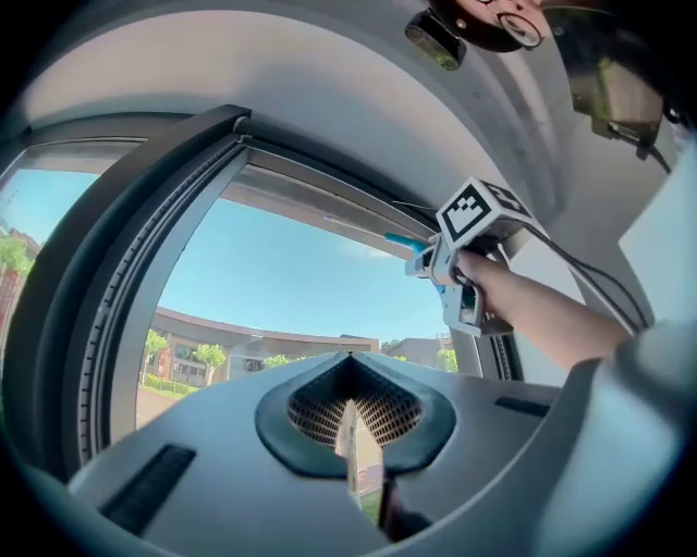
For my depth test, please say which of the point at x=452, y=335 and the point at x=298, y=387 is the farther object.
the point at x=452, y=335
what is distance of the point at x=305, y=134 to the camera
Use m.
approximately 0.346 metres
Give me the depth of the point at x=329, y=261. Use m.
approximately 0.477 metres
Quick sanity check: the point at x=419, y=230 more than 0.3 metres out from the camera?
yes
